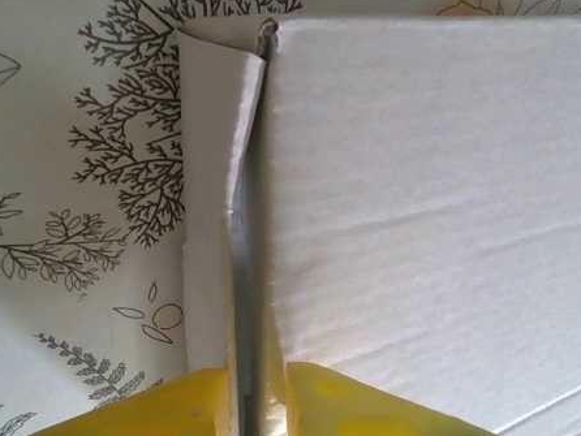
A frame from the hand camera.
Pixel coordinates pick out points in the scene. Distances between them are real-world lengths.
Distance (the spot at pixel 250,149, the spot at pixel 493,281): 92 millimetres
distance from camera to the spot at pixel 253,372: 109 millimetres
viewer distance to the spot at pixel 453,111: 115 millimetres
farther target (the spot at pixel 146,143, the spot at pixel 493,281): the spot at pixel 493,281
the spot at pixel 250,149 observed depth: 95 millimetres
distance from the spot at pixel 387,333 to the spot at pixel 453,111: 56 millimetres
